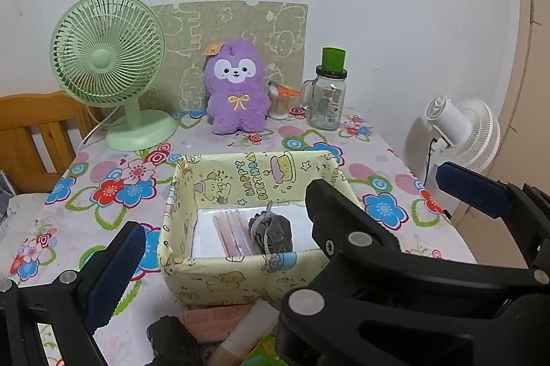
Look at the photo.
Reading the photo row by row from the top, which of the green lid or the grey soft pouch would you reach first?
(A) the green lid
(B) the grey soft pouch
(A) the green lid
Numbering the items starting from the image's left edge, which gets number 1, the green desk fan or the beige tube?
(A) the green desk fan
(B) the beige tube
(A) the green desk fan
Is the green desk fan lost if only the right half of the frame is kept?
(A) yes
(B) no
(A) yes
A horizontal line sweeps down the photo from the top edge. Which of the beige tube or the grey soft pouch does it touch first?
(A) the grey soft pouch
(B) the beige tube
(A) the grey soft pouch
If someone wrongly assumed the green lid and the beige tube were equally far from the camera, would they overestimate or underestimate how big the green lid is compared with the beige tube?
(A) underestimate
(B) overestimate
(A) underestimate
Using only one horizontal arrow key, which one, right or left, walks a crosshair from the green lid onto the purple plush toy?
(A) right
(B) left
(B) left
